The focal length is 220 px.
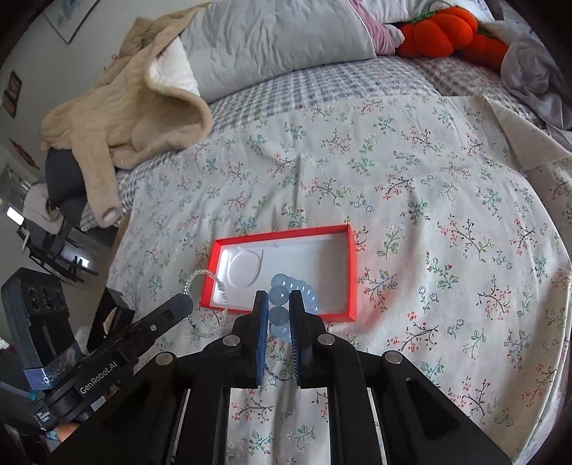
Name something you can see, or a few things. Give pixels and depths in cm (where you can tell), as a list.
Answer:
- pale blue beaded bracelet [281,295]
- open red jewelry box [352,272]: 20.3 cm
- floral bedspread [447,200]: 22.9 cm

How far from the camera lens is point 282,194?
35.6cm

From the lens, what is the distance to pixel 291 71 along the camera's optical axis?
55.4 centimetres

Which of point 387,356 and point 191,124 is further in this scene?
point 191,124

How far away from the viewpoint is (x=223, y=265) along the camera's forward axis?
0.294m

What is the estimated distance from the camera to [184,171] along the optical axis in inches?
20.20

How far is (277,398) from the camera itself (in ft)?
0.711

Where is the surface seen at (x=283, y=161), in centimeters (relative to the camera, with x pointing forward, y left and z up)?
(40.1, -0.7, 15.3)

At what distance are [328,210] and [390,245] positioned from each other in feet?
0.327

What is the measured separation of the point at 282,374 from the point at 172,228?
365mm

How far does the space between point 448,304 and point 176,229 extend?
1.591 ft

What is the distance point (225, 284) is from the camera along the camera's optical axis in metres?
0.283

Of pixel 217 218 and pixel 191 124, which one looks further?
pixel 191 124

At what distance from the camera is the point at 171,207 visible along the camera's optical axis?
19.51 inches

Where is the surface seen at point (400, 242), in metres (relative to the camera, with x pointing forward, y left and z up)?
(0.241, -0.148, -0.001)

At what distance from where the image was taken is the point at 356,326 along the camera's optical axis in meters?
0.220

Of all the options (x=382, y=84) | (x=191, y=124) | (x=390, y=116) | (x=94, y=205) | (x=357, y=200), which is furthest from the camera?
(x=94, y=205)

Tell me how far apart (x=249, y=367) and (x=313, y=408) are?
0.192m
